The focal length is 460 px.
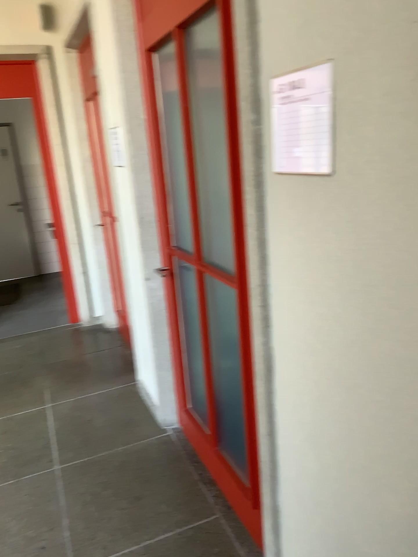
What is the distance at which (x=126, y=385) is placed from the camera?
3.23 m

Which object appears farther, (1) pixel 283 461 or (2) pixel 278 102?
(1) pixel 283 461

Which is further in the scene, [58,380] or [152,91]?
[58,380]

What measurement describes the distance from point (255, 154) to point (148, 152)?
1.20 meters

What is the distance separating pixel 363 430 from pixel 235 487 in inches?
48.6

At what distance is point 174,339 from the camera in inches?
99.1

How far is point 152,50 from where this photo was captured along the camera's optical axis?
2041 millimetres

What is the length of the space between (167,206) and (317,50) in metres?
1.50

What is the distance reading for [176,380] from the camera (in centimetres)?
255

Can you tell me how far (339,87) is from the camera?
87 cm

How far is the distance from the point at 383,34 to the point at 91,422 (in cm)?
262

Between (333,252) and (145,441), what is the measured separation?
1.97 metres

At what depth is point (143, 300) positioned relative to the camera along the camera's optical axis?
267cm

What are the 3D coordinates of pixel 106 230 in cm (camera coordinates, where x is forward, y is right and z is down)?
(413, -91, -37)

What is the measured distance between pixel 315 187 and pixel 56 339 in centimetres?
358

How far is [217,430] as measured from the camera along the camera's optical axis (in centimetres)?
215

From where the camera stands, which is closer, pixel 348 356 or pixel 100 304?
pixel 348 356

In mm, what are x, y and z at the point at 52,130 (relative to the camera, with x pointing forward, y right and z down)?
(4023, -1359, -1237)

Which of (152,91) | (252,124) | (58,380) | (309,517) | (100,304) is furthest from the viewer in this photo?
(100,304)

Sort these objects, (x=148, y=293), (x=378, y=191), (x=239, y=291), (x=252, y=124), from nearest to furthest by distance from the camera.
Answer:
(x=378, y=191)
(x=252, y=124)
(x=239, y=291)
(x=148, y=293)

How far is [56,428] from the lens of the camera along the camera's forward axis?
276cm

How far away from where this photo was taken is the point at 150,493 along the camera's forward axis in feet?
7.15

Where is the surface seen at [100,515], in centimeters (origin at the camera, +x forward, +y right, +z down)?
(207, -48, 109)
